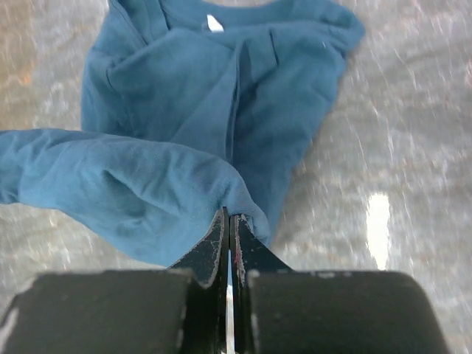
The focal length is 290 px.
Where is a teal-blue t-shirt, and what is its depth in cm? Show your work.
Position in the image: (202, 118)
Edge pixels: (84, 66), (300, 160)
Size in the image = √((300 − 84)² + (160 − 66)²) = 236 px
Physical size ≈ 24.8 cm
Depth = focal length × physical size ÷ size in the image = 290 × 24.8 ÷ 236 = 30.5 cm
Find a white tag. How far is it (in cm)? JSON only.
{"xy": [215, 26], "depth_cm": 28.5}
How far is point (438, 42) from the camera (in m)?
0.23
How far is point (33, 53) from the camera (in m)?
0.38
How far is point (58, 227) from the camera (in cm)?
38.2
